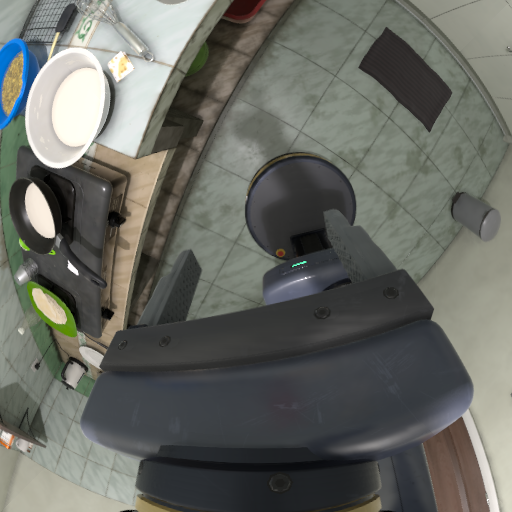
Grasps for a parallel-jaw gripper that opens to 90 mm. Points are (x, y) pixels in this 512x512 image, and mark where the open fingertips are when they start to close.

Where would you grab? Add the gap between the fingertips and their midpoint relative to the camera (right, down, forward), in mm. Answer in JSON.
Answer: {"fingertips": [[125, 47], [141, 31]], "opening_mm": 44, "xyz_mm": [-234, -412, 250]}

